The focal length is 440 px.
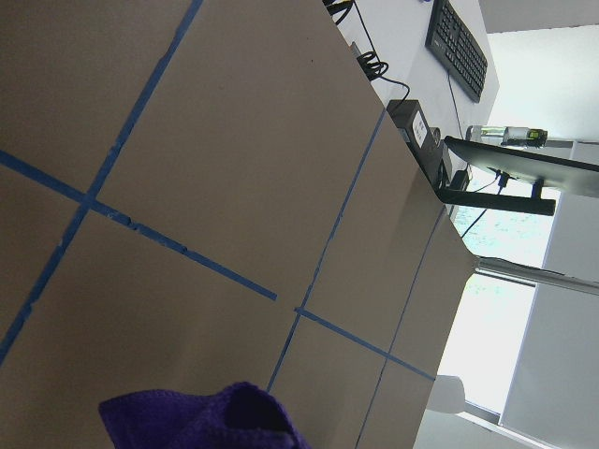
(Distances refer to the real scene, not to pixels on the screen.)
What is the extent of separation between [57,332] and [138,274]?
0.093 m

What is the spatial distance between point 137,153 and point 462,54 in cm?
112.1

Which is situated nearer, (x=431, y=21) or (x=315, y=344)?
(x=315, y=344)

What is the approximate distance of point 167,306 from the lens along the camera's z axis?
0.498 meters

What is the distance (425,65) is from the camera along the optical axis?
1108 mm

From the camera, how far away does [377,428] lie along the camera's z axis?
1045mm

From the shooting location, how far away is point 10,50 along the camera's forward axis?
13.31 inches

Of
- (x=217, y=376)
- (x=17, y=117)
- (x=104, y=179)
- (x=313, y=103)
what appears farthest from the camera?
(x=313, y=103)

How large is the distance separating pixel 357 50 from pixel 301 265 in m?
0.432

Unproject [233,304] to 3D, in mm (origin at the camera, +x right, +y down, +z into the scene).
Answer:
(-89, 104, 583)

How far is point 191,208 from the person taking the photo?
19.70 inches

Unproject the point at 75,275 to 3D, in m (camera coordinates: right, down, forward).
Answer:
(-0.211, 0.046, 0.410)

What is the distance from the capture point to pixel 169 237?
1.590 feet

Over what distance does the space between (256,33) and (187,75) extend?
0.390 ft

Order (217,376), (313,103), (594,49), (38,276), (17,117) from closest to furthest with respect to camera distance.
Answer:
(17,117), (38,276), (217,376), (313,103), (594,49)

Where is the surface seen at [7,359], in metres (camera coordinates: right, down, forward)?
(-0.253, 0.115, 0.376)

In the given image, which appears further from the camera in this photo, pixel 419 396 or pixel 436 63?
pixel 419 396

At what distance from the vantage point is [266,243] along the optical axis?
61.3cm

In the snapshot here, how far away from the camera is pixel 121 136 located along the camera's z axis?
0.421 m

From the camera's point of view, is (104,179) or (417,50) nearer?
(104,179)

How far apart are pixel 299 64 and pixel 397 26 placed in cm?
47.6

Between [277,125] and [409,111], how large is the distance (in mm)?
489

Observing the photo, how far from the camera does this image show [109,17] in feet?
1.286
